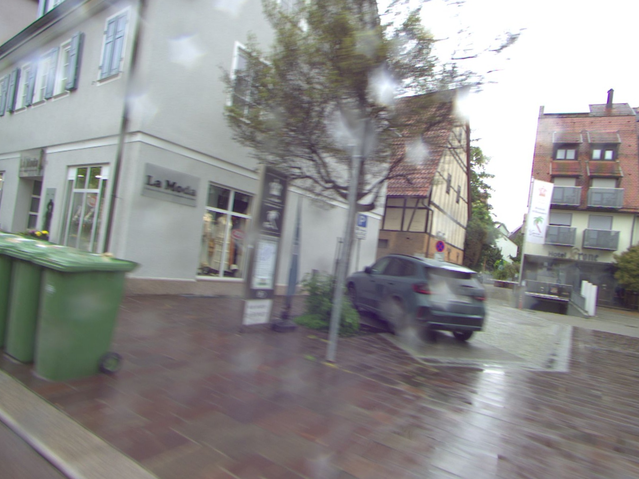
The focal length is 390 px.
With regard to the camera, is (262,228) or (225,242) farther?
(225,242)

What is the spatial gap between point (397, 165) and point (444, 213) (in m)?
15.3

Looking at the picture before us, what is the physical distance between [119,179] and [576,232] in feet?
95.3

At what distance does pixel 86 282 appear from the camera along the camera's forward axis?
357 cm

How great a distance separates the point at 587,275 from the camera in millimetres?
29376

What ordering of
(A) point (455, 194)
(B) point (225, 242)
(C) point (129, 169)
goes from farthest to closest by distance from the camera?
(A) point (455, 194), (B) point (225, 242), (C) point (129, 169)

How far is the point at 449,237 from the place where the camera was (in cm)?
2334

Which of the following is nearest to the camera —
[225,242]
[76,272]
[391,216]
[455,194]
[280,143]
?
[76,272]

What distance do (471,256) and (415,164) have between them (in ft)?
70.9

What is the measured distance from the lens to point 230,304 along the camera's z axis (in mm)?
8386

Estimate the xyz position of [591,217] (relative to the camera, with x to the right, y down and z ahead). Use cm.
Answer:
(1986, -153, 2785)

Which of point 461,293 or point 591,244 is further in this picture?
point 591,244

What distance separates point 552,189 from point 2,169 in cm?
2840

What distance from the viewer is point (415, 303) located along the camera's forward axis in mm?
7445

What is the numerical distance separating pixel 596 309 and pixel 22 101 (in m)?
31.2

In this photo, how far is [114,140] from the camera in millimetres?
8496

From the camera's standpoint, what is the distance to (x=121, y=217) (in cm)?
800

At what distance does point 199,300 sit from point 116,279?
5.17 meters

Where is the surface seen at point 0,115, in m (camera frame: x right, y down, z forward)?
(-10.67, -4.01, 13.92)

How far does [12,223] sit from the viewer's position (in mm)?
12288

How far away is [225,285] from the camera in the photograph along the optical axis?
9.63m

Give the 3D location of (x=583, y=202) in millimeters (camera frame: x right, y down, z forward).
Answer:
(19319, -2586, 27937)

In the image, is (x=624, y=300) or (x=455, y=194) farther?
(x=624, y=300)
